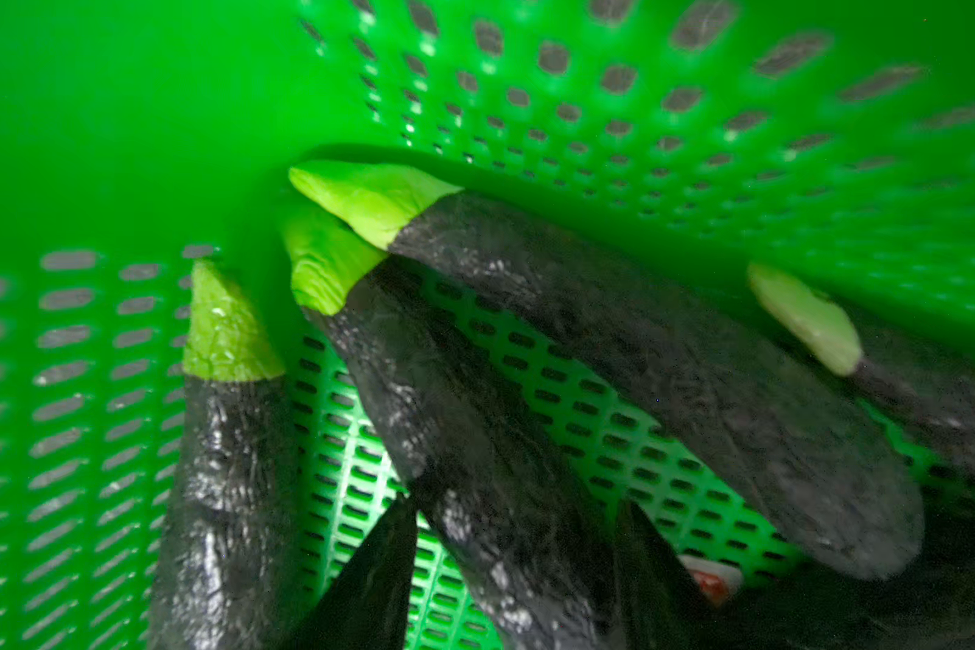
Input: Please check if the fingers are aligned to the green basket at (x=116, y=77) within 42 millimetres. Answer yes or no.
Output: no
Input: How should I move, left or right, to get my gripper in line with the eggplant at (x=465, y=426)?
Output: left
